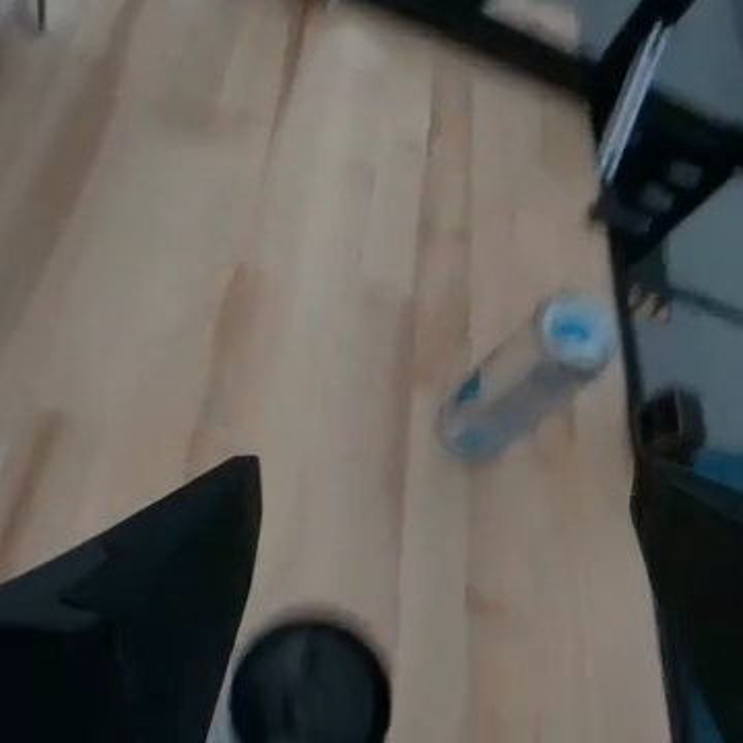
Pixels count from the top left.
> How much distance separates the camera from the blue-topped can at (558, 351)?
about 367 millimeters
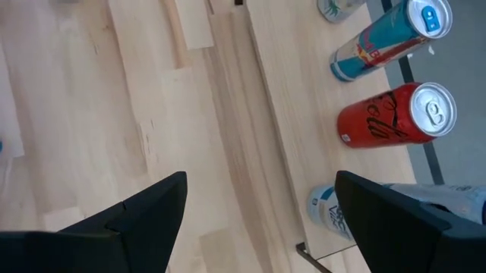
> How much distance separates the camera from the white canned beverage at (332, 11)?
about 350 millimeters
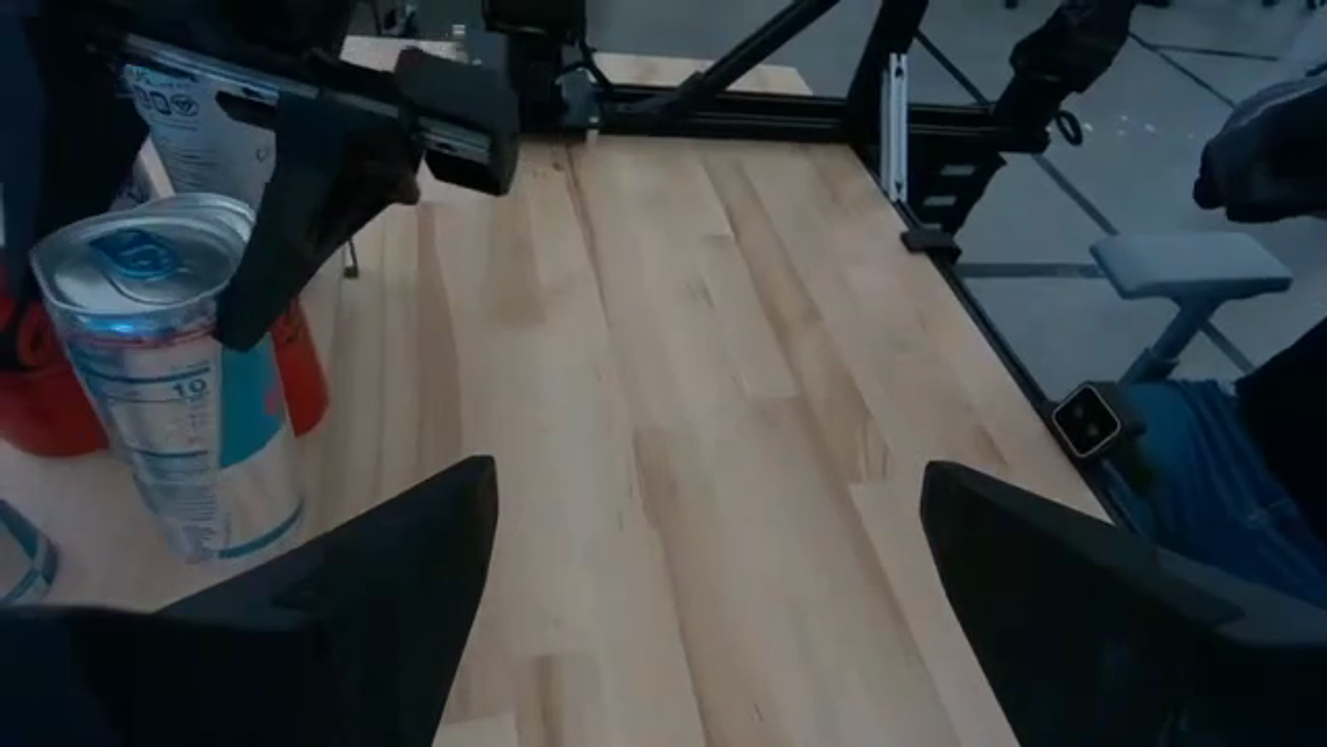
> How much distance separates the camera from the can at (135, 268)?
about 189 millimeters
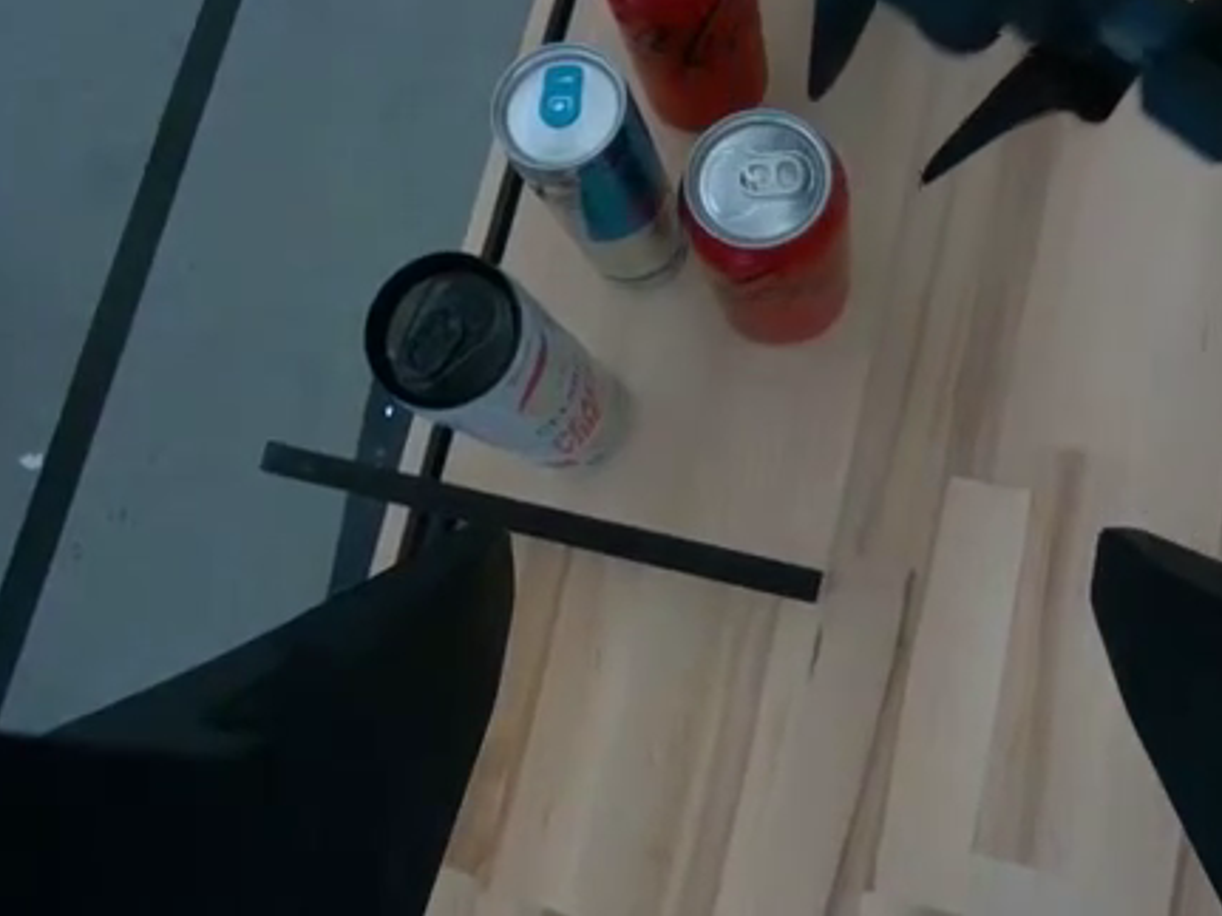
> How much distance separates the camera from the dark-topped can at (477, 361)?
about 299 millimeters
